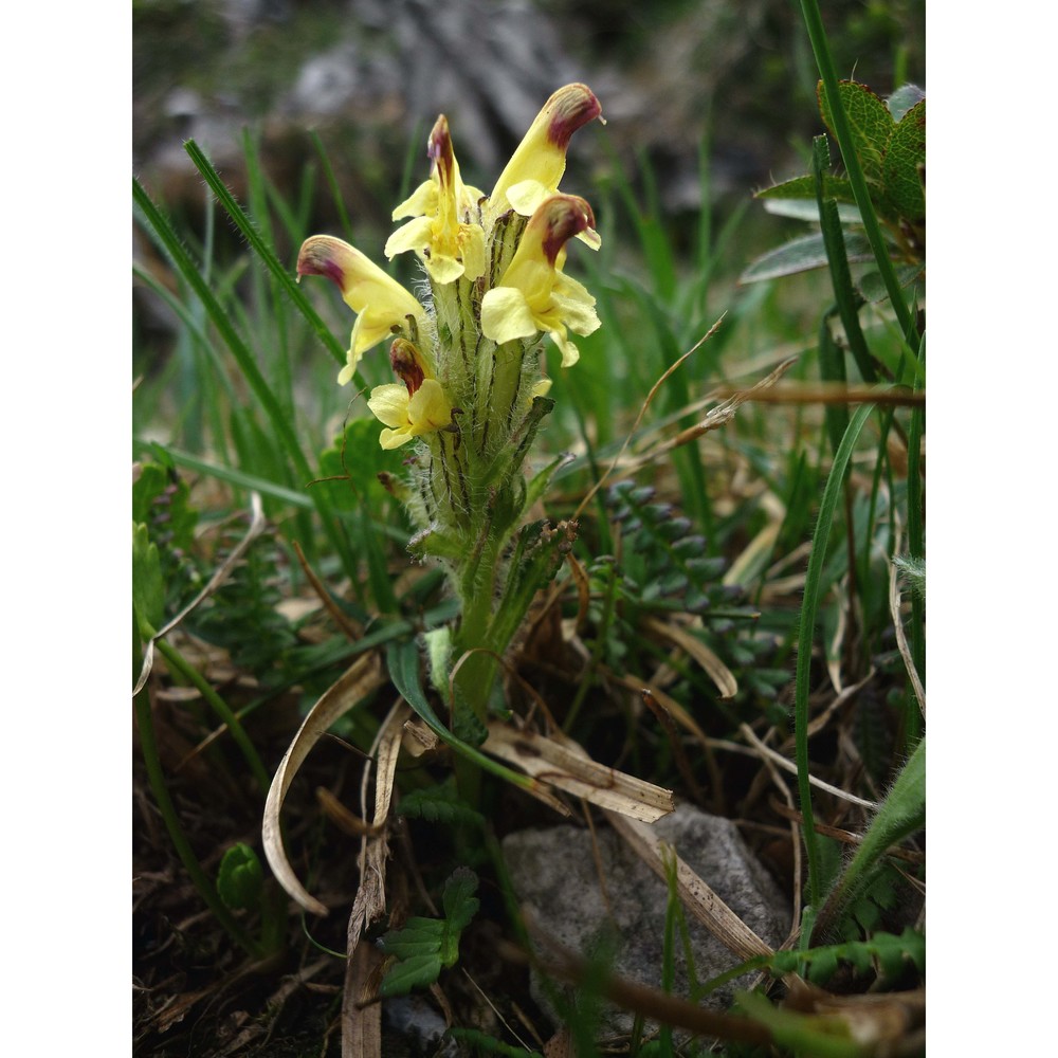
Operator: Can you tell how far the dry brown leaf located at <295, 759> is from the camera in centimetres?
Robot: Estimated at 22.8 centimeters.
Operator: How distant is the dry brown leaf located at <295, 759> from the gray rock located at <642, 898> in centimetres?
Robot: 6.4 centimeters
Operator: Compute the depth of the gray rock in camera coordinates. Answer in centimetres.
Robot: Depth: 23.1 centimeters.
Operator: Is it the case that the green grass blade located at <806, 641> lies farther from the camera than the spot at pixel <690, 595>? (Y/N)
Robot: N
